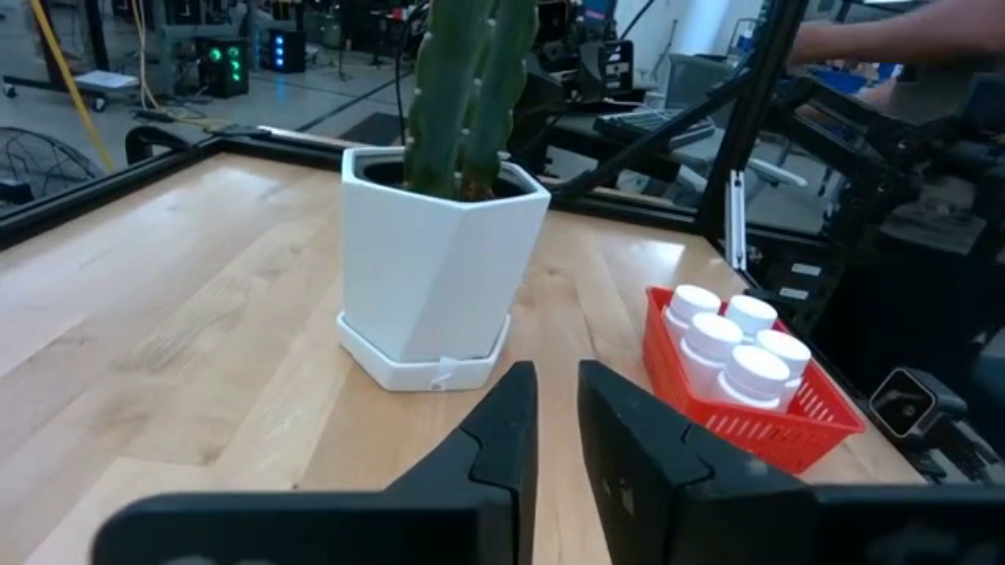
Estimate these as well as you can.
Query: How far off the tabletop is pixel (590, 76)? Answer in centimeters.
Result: ~20.0 cm
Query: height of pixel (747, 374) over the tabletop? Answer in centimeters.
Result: ~6.4 cm
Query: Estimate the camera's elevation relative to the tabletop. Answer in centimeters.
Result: ~23.4 cm
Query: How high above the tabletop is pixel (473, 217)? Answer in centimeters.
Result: ~13.4 cm
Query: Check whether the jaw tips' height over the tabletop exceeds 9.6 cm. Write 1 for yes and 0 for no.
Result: 1
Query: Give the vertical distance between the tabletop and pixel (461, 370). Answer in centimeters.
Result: ~1.8 cm
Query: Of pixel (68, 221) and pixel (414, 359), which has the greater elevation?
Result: Pixel (414, 359)
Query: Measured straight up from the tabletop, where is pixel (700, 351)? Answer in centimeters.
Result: ~5.8 cm
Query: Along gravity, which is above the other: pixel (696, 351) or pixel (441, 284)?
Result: Pixel (441, 284)
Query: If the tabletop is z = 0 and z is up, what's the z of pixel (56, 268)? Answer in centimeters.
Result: ~0.0 cm
